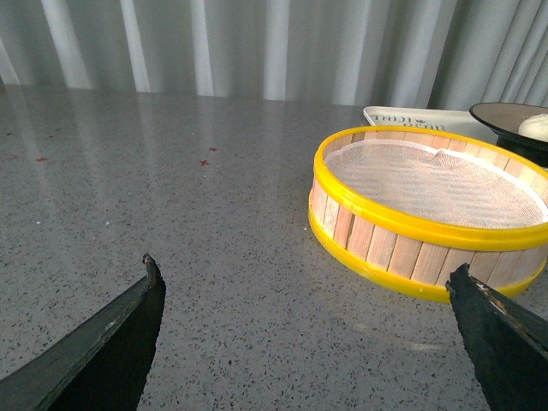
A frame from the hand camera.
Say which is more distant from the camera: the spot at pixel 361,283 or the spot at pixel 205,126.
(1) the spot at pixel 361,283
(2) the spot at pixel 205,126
(2) the spot at pixel 205,126
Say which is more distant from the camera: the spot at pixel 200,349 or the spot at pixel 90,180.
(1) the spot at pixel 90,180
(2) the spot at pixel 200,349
(1) the spot at pixel 90,180
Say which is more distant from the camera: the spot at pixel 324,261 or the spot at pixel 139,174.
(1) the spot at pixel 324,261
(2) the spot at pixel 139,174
(2) the spot at pixel 139,174
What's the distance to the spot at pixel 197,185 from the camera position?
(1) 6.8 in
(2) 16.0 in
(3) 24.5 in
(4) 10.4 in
(2) 16.0 in
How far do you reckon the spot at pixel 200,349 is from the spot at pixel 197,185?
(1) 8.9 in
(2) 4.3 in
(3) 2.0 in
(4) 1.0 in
(1) 8.9 in
